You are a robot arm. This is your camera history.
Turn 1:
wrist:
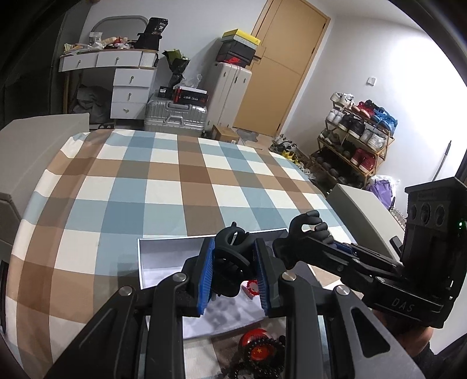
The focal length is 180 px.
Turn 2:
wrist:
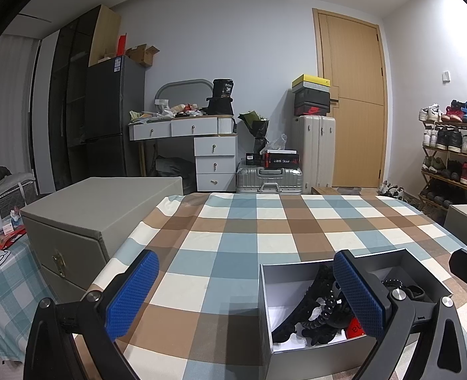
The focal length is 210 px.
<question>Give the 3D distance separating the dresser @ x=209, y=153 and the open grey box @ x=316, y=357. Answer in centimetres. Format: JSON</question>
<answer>{"answer_cm": 162.5}</answer>
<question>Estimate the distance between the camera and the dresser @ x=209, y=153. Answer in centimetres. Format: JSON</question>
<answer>{"answer_cm": 164.6}</answer>
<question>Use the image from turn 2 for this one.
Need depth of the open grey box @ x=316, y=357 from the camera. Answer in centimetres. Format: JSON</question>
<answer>{"answer_cm": 9.3}</answer>
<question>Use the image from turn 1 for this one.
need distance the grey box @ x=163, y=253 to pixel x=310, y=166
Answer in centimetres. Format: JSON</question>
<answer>{"answer_cm": 182.8}</answer>
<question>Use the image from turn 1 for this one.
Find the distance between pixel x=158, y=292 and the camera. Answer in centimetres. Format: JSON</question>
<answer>{"answer_cm": 6.5}</answer>
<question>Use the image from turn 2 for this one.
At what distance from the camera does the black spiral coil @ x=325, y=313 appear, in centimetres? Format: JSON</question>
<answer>{"answer_cm": 14.3}</answer>
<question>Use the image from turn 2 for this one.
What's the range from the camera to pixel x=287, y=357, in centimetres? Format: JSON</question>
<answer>{"answer_cm": 9.2}</answer>
